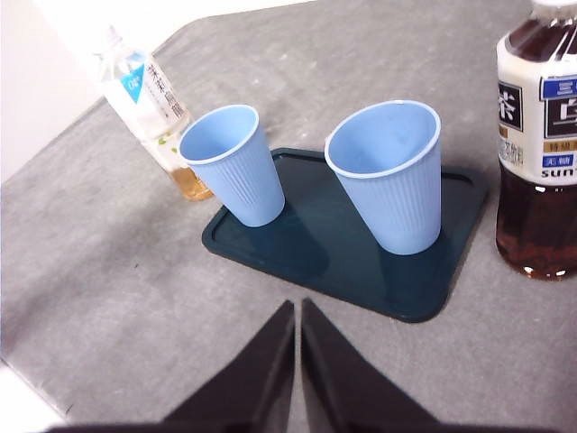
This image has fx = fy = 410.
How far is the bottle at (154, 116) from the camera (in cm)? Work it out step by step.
Real size ≈ 19.7 cm
Edge pixels: (104, 38), (207, 197)
Size in the image = √((207 − 104)² + (197 − 38)²) = 189 px
Distance = focal length × real size ÷ size in the image = 410 × 19.7 ÷ 189 = 42.7 cm
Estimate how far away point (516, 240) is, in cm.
27.9
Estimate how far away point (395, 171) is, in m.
0.264
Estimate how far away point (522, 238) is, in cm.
27.3
